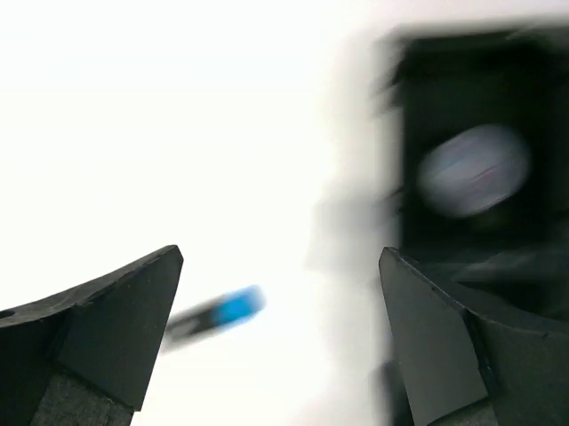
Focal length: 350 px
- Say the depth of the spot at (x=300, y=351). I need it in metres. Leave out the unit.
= 0.338
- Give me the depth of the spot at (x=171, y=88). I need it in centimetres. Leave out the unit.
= 34.7
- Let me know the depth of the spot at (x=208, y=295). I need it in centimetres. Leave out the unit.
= 35.1
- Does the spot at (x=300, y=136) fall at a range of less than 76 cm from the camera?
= yes
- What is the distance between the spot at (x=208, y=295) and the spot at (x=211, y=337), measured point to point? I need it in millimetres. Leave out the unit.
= 43
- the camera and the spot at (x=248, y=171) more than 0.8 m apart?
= no
